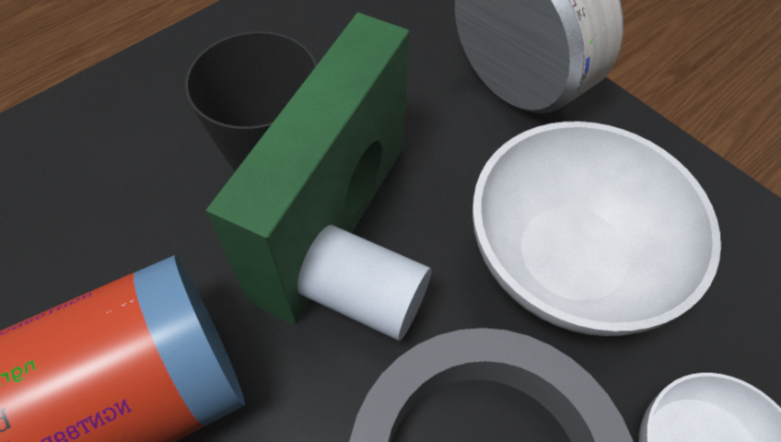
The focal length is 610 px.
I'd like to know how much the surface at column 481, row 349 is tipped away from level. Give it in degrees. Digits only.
0
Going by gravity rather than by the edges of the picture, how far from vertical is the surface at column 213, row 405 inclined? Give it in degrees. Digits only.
13
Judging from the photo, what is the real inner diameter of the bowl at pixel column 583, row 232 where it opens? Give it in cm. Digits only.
9
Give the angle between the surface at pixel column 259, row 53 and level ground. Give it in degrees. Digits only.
83
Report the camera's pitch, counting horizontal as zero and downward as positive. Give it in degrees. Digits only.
59
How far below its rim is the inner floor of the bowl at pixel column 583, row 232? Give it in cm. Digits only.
3
